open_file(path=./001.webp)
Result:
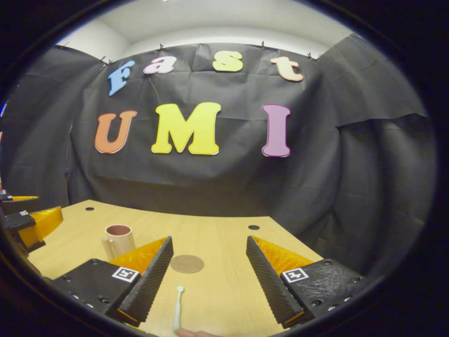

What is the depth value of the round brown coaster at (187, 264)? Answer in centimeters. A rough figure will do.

Around 33 cm.

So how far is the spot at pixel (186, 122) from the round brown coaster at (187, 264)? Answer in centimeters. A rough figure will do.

Approximately 70 cm.

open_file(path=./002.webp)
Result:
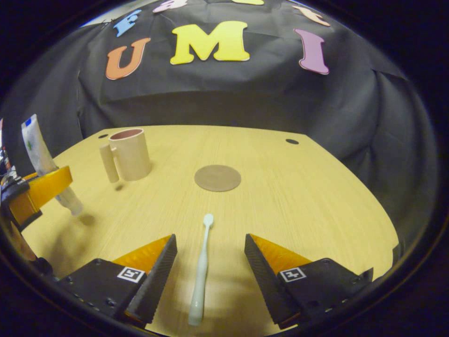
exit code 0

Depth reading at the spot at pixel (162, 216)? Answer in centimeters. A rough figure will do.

21 cm, roughly.

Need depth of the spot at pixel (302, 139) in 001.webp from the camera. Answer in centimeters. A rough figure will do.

About 68 cm from the camera.

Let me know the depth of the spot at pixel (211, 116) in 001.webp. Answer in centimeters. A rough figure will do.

Its depth is about 72 cm.

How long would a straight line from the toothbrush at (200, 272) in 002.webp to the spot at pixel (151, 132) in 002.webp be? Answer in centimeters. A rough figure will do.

Looks like 60 cm.

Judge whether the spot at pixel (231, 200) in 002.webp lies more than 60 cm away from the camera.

No

